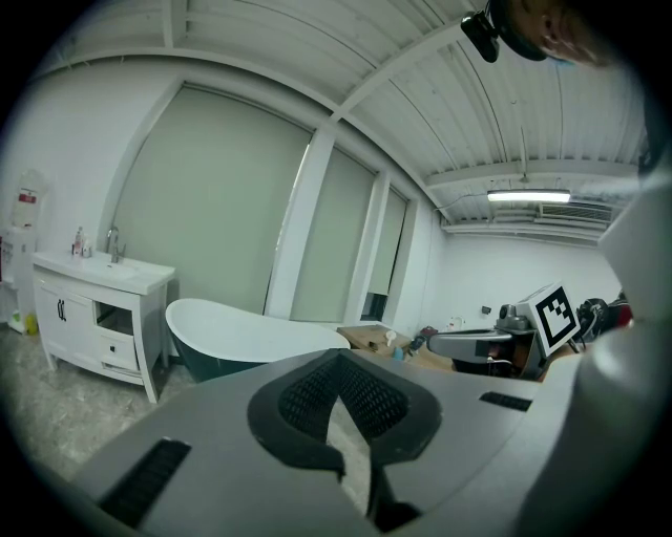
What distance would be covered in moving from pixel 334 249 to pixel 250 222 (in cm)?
91.9

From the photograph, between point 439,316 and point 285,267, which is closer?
point 285,267

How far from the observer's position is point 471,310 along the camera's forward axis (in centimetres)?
241.5

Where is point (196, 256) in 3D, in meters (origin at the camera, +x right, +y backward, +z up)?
(-1.127, -1.042, 0.103)

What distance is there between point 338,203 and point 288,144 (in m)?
0.835

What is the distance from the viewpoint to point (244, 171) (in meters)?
1.147

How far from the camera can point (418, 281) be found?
8.383 ft

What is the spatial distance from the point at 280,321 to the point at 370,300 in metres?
1.639

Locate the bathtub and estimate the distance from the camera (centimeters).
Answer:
(243, 335), 107.7 centimeters

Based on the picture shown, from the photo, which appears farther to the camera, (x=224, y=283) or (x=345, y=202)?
(x=345, y=202)

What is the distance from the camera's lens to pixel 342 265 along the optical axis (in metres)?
1.881

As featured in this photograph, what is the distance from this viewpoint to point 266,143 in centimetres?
119.4

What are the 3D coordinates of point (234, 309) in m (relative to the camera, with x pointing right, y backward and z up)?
(-0.779, -1.080, -0.315)

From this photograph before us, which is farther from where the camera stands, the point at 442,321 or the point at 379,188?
the point at 442,321

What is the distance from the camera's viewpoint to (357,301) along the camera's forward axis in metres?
1.885

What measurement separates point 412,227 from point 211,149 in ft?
8.872

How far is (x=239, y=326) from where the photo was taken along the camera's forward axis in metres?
1.077

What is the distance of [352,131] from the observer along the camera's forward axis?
1497 mm
